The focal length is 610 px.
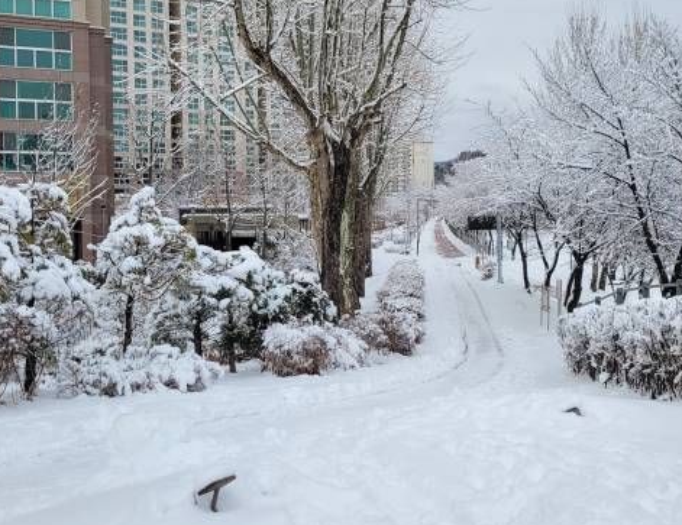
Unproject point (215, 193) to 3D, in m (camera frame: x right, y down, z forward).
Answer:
(-7.42, -4.31, 38.45)

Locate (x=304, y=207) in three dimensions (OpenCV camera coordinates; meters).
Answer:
(-1.85, -3.07, 34.08)

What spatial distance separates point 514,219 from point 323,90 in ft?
64.1

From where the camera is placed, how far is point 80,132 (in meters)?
28.2

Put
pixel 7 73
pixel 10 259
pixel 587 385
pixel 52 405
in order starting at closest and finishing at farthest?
pixel 10 259 < pixel 52 405 < pixel 587 385 < pixel 7 73

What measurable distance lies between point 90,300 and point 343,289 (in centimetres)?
638

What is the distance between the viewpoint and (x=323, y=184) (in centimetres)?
1302

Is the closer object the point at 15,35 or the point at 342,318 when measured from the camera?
the point at 342,318

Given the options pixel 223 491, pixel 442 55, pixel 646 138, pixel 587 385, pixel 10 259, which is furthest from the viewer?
pixel 442 55

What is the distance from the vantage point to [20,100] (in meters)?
30.7

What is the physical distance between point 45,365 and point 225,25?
319 inches

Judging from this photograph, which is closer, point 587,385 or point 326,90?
point 587,385

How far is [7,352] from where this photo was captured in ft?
24.9

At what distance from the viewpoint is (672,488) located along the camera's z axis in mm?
3252

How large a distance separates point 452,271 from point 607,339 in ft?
97.5

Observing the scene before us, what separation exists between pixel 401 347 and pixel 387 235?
60901 millimetres

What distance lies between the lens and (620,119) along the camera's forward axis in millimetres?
11543

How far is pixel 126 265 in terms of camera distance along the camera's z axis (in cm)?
888

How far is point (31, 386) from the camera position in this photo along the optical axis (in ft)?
26.6

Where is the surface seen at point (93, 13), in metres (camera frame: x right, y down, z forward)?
(-12.31, -12.65, 32.17)

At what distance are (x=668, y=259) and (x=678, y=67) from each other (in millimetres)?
4053

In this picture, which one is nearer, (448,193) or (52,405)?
(52,405)

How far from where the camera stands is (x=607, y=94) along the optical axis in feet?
40.0
